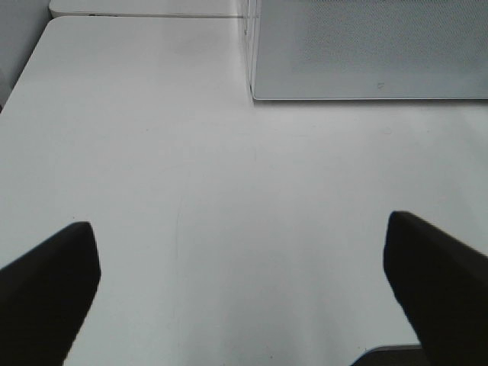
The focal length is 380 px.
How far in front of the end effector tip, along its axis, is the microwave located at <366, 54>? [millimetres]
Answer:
395 millimetres
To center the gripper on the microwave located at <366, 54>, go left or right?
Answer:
Right
